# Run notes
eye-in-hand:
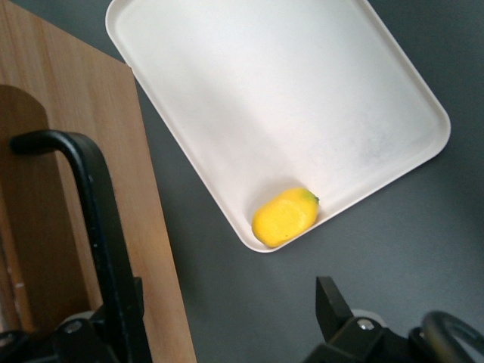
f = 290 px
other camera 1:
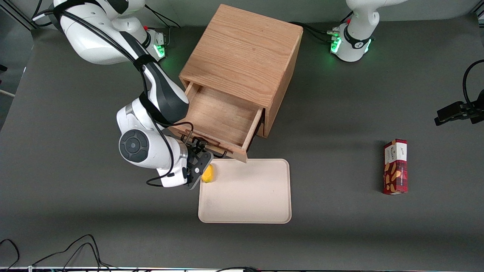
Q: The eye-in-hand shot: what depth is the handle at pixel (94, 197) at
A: 10.4 centimetres
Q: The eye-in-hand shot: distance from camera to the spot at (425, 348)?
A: 8.4 centimetres
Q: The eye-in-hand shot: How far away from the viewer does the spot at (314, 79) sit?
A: 33.6 centimetres
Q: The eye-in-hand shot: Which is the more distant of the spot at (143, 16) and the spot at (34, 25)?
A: The spot at (143, 16)
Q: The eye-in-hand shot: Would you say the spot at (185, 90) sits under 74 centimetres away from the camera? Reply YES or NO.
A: YES
